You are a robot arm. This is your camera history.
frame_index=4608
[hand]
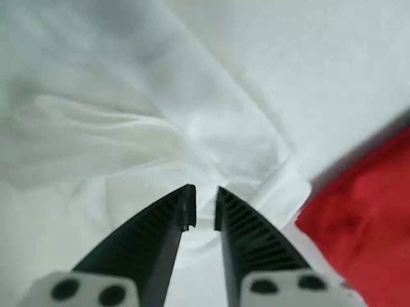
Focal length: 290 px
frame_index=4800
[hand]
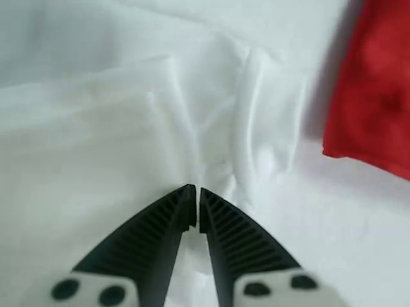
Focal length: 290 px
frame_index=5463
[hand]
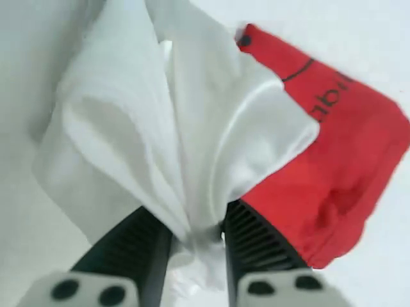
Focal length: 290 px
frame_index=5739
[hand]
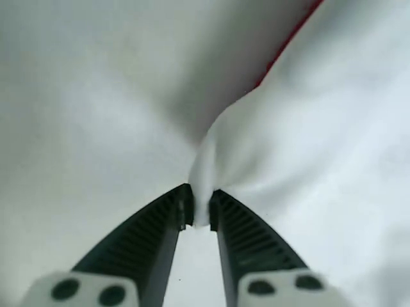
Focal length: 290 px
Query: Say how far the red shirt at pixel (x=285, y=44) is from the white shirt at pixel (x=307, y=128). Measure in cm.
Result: ~4cm.
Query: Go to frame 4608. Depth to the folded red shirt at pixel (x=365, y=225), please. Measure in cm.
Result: ~16cm.
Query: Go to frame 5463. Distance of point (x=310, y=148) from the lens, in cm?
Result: ~23cm.
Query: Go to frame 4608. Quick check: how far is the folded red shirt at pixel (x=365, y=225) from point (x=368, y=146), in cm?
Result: ~5cm.
